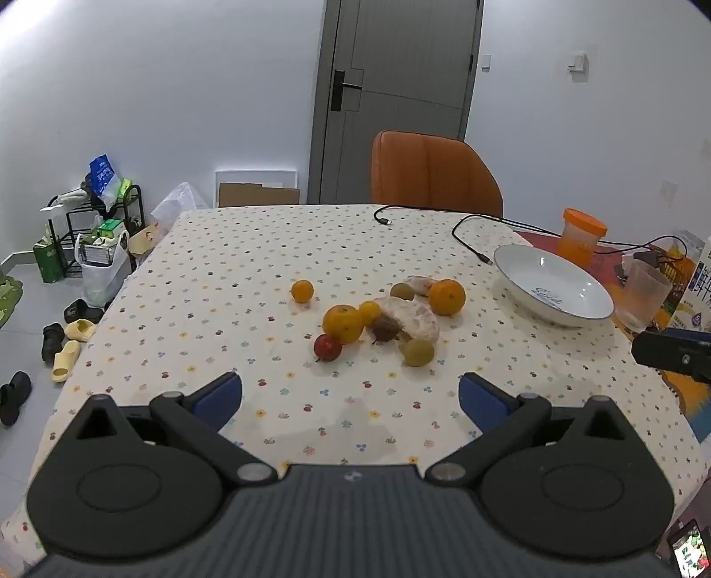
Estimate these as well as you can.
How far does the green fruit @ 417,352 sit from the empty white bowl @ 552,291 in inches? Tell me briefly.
Just about 12.0 inches.
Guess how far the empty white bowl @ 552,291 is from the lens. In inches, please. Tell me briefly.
Estimated at 17.8 inches.
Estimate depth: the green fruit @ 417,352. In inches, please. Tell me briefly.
I'd estimate 11.6 inches.
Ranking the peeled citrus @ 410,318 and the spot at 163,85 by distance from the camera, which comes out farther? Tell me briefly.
The spot at 163,85, it's more distant.
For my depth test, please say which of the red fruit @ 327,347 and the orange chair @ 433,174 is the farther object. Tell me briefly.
Farther: the orange chair
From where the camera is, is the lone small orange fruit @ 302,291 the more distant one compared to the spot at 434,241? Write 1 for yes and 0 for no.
0
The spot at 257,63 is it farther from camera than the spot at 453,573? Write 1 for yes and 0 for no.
1
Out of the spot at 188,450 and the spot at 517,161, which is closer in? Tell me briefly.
Pretty sure it's the spot at 188,450.
